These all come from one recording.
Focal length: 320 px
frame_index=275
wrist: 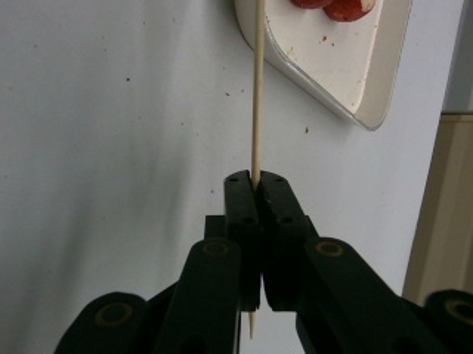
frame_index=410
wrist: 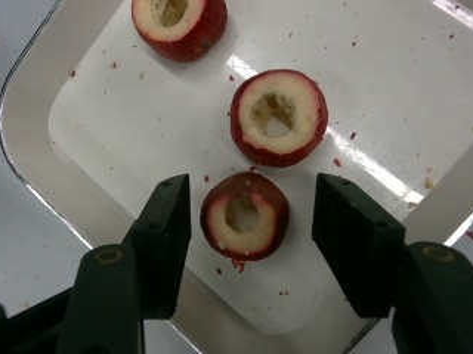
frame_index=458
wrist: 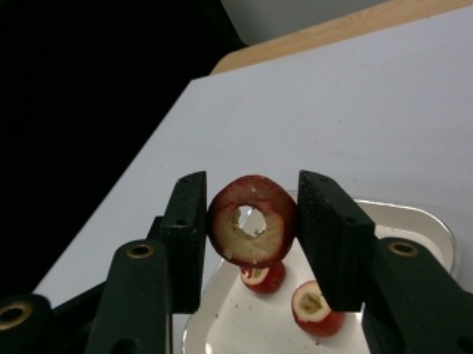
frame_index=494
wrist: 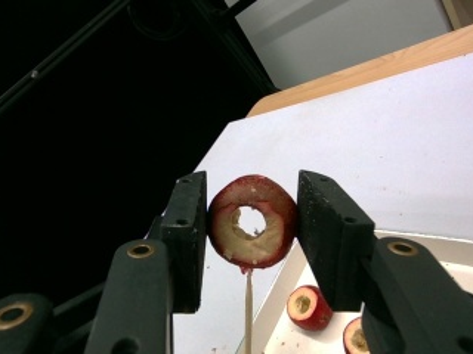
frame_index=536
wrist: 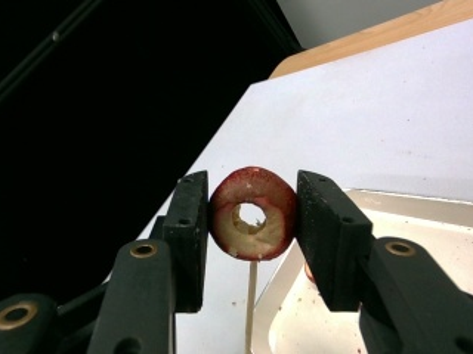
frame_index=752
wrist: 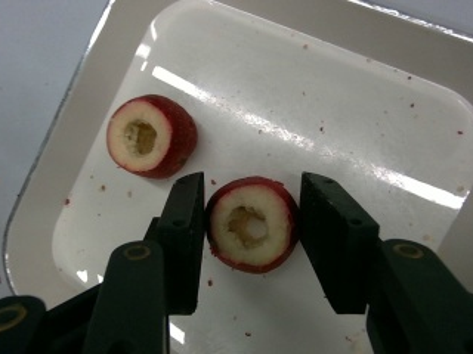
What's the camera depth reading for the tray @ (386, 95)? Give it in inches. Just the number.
4.4
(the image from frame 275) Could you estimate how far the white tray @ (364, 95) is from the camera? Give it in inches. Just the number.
8.8
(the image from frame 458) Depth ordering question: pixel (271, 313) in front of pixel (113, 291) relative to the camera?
No.
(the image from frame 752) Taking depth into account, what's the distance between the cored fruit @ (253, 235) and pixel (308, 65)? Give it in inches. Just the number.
2.6
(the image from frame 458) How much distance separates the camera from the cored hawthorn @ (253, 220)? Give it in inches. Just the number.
10.9
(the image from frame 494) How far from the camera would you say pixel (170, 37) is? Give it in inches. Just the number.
54.8
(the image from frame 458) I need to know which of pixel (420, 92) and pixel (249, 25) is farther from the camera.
pixel (249, 25)
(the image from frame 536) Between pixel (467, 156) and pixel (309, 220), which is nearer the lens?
pixel (309, 220)
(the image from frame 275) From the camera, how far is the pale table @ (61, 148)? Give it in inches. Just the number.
3.5
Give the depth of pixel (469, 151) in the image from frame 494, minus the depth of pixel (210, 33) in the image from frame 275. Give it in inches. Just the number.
5.0
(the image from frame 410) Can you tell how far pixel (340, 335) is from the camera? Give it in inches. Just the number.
4.0
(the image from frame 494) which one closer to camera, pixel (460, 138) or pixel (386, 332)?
pixel (386, 332)
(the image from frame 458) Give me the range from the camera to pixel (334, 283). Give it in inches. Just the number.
3.0
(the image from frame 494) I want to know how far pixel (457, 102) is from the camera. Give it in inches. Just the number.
11.5
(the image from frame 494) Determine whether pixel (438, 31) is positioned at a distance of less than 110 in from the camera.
Yes.
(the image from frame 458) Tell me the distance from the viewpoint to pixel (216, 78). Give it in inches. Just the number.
21.9
